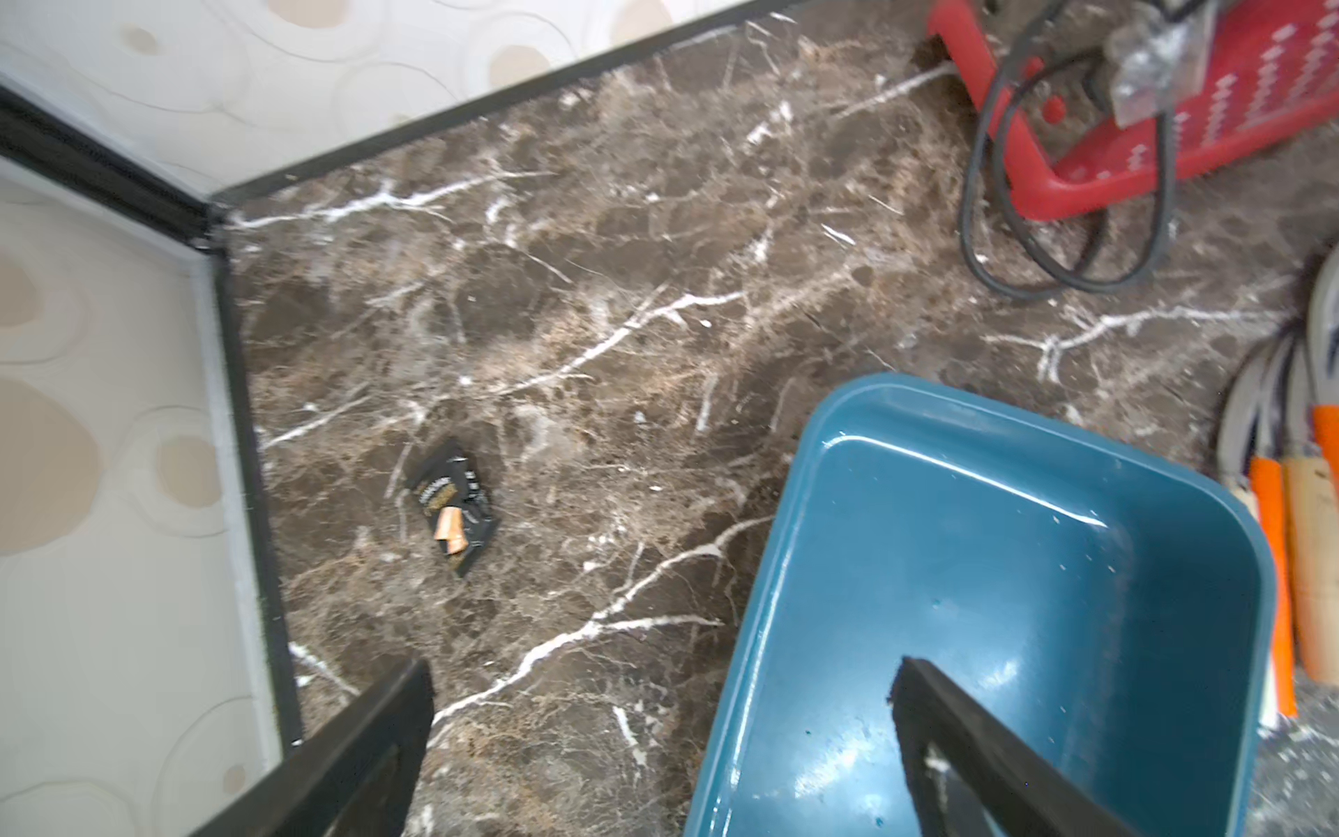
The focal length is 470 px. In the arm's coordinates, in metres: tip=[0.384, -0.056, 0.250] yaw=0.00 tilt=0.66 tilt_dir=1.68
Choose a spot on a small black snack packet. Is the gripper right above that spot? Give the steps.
Small black snack packet: pixel (443, 483)
Spot straight below the gripper: (693, 559)
Offset right in the image ≈ -0.173 m
Offset up in the image ≈ 0.050 m
Image right, in the arm's axes = (cos(yaw), sin(yaw)) = (cos(0.00), sin(0.00)) = (1.000, 0.000)
Image up, in the arm's axes = (-sin(yaw), cos(yaw)) = (0.000, 1.000)
Move = offset right × image right + offset up × image up = -0.173 × (1.000, 0.000) + 0.050 × (0.000, 1.000) = (-0.173, 0.050) m
New position = tip + move = (0.384, -0.056) + (-0.173, 0.050) = (0.211, -0.006) m
Length of the move = √((-0.173)² + 0.050²) = 0.180 m
Lined up (within 0.02 m)? 0.180 ≥ 0.02, so no
